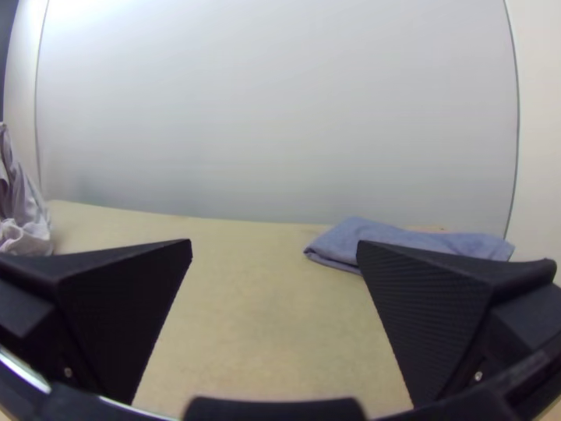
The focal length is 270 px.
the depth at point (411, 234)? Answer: 40.7 cm.
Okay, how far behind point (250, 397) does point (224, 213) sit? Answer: 55.4 cm.
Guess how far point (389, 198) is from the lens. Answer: 65.2 cm.
